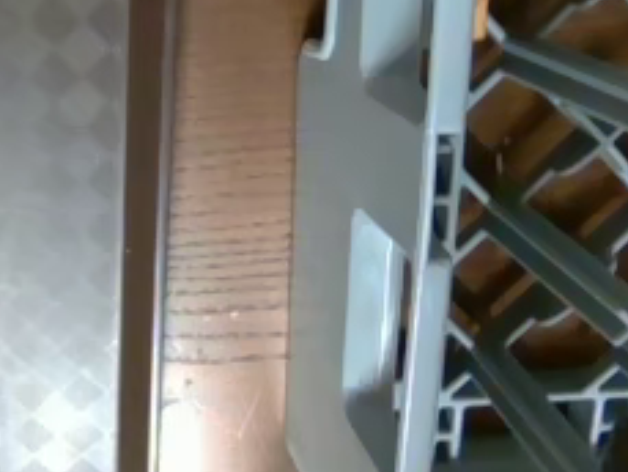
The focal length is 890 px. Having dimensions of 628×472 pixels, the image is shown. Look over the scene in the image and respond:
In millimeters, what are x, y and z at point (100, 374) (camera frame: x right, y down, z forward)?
(-77, 50, 316)

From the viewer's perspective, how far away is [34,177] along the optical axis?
0.929ft

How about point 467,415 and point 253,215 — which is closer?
point 253,215

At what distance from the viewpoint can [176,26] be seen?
27.8 cm

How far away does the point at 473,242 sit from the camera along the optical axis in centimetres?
31.0

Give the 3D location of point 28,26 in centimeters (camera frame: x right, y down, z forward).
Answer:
(-8.9, -6.6, 26.5)

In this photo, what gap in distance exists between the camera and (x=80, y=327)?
1.008 ft

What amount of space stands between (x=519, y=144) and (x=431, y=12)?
0.419ft

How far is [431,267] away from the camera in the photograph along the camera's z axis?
21.1cm

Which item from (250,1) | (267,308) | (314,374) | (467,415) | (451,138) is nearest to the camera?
(451,138)

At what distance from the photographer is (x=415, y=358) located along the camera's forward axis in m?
0.219

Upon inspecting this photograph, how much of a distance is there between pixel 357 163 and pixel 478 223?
3.04 inches

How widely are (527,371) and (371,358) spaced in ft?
0.279

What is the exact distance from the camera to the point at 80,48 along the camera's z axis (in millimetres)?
272

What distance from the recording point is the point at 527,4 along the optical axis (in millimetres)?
293

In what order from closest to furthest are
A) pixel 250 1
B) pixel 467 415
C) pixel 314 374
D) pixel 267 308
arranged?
pixel 250 1 < pixel 314 374 < pixel 267 308 < pixel 467 415

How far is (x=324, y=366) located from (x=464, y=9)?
135mm

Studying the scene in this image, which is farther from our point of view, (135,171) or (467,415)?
(467,415)

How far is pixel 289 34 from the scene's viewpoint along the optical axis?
0.289 meters

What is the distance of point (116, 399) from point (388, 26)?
0.173 meters

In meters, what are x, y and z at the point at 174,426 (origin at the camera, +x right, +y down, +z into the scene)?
(-0.053, 0.071, 0.334)

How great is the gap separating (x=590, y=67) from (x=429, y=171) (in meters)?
0.069
